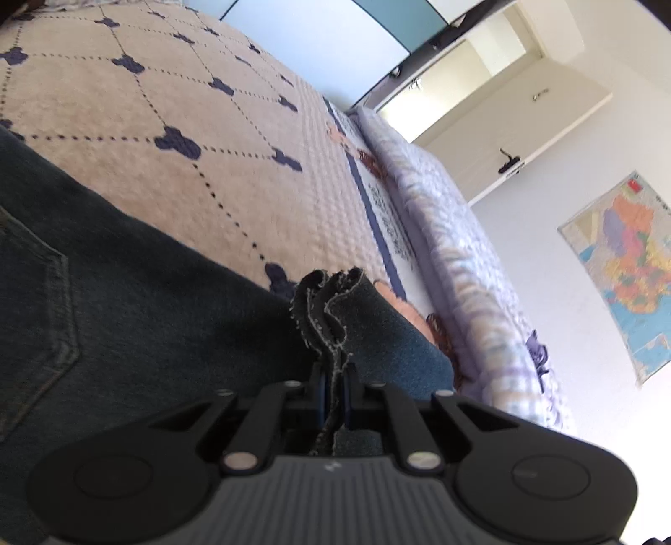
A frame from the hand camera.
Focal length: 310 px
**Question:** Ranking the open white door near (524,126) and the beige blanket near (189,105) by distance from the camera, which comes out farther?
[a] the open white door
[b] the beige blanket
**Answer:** a

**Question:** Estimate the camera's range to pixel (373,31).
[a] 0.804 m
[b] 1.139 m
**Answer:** b

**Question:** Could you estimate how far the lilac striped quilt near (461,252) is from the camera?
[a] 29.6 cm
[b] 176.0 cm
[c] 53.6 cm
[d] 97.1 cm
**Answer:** c

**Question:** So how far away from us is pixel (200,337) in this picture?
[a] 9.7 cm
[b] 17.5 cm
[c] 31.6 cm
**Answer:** b

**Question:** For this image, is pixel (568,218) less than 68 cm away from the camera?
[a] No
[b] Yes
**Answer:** a

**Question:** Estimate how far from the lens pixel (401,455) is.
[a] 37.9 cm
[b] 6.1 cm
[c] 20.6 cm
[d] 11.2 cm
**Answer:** b

